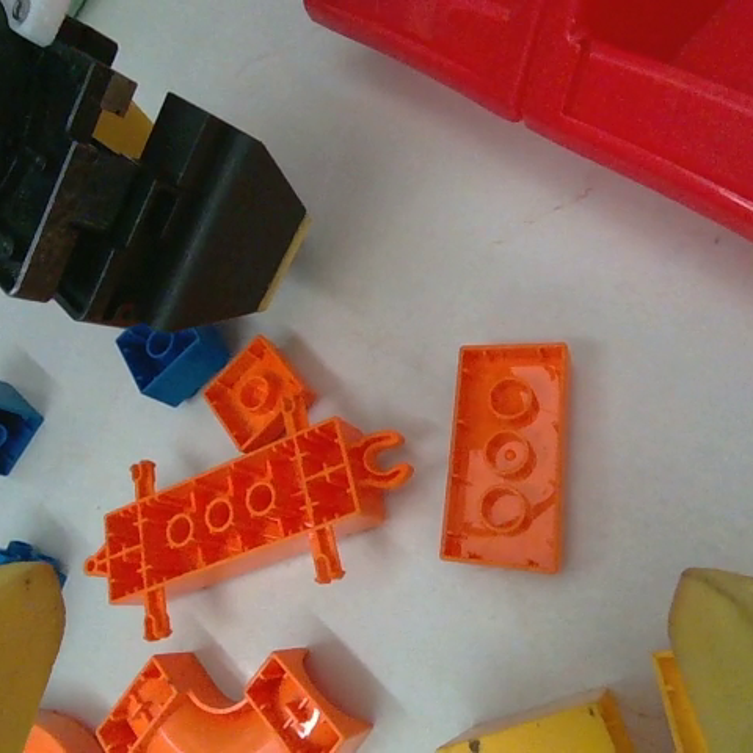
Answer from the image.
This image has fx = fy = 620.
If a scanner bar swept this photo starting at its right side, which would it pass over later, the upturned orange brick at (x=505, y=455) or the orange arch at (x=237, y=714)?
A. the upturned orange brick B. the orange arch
B.
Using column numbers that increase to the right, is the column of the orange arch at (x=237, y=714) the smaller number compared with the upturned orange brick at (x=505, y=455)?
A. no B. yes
B.
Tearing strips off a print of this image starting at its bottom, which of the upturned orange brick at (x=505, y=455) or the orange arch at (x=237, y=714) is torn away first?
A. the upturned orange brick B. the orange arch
B.
